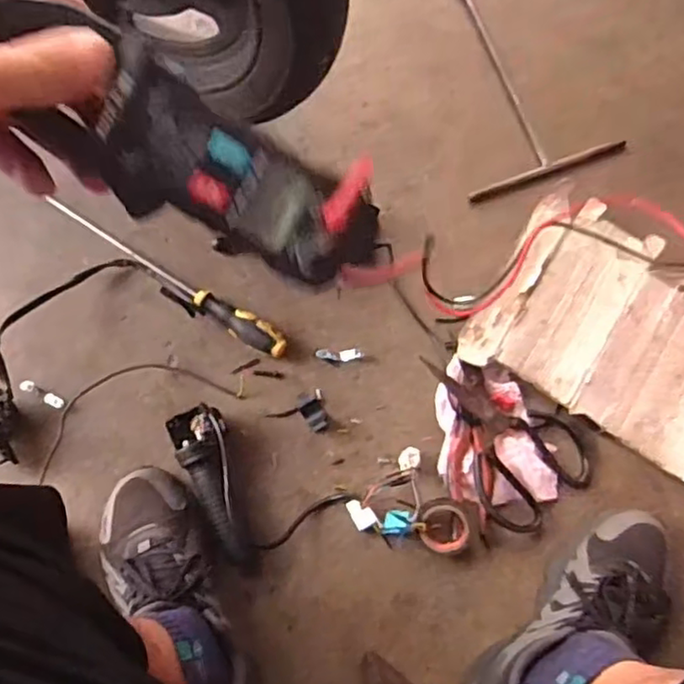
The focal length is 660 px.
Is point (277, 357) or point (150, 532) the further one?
point (277, 357)

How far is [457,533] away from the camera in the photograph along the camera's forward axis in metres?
0.680

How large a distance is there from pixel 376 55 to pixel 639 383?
0.500 m

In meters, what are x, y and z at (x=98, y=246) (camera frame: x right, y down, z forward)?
(-0.279, -0.108, 0.747)

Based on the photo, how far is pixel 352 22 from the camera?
0.858 metres

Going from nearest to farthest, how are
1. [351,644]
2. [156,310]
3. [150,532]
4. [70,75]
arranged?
[70,75] < [150,532] < [351,644] < [156,310]

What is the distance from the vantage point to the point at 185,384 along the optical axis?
2.320ft

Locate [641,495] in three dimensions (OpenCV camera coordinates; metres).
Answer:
(0.328, 0.171, 0.730)

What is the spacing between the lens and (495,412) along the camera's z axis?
706 millimetres

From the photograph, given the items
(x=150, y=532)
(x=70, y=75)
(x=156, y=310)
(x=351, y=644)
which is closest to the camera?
(x=70, y=75)

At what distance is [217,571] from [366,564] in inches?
6.21

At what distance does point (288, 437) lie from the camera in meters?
0.706

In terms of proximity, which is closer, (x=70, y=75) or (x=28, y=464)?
(x=70, y=75)

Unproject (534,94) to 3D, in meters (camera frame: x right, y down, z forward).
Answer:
(0.229, -0.293, 0.836)

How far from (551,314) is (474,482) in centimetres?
20.8

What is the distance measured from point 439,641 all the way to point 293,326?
1.256 feet

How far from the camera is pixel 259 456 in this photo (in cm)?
69.7

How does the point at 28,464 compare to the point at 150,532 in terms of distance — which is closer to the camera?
the point at 150,532

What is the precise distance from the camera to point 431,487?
2.309 ft

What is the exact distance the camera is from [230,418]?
701 millimetres

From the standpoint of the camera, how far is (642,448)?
29.13 inches

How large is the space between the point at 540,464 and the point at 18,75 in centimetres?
61.7

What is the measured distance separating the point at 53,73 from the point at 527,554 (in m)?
0.637
